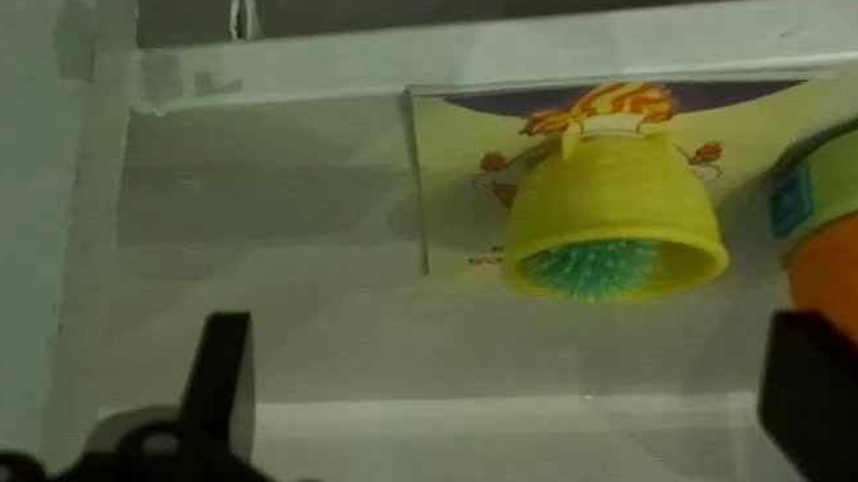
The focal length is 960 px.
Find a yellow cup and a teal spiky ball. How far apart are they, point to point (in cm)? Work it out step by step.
Yellow cup: at (616, 189), depth ≈ 24.5 cm
Teal spiky ball: at (592, 271), depth ≈ 26.1 cm
Offset across the image ≈ 2.2 cm
Depth offset = 26.1 - 24.5 = 1.6 cm
Distance = √(offset across the image² + depth offset²) = √(2.2² + 1.6²) = 2.7 cm
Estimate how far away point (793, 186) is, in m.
0.266
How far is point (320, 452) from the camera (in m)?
0.616
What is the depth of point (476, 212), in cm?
30.5
